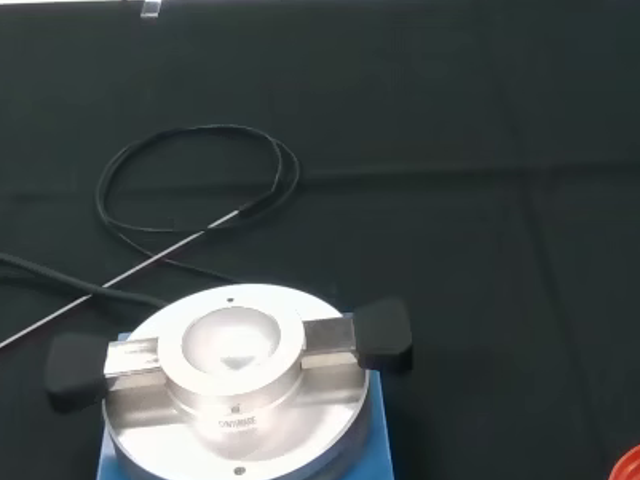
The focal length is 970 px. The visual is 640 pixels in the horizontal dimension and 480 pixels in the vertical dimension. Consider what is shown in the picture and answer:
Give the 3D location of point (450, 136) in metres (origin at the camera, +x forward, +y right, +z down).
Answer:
(0.844, 0.114, -0.091)

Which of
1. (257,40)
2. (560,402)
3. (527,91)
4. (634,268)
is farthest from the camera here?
(257,40)

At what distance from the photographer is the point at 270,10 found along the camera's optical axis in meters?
1.028

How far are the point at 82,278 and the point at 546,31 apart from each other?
0.525 metres

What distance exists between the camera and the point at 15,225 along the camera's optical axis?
2.568 feet

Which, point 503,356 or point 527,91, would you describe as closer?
point 503,356

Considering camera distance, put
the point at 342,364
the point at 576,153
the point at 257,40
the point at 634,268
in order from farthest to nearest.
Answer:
the point at 257,40
the point at 576,153
the point at 634,268
the point at 342,364

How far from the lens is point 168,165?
834mm

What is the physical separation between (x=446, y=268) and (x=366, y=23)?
0.374 m

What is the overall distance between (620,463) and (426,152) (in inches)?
14.53

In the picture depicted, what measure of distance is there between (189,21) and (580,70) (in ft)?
1.321

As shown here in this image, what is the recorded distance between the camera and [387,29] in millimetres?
988

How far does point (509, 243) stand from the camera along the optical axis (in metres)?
0.736

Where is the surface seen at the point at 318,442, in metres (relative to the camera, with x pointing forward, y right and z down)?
(0.499, -0.001, 0.103)

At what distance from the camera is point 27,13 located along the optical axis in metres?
1.047

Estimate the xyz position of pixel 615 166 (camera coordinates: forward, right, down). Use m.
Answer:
(0.799, 0.245, -0.061)

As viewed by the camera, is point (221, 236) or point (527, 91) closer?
point (221, 236)

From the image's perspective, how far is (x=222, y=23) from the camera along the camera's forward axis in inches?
39.87

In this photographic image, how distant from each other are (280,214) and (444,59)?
271 millimetres

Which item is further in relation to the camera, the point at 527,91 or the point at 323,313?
the point at 527,91

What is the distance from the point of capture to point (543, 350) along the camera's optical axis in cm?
65.5

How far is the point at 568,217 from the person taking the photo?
0.754 m

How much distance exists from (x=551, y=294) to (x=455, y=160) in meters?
0.172
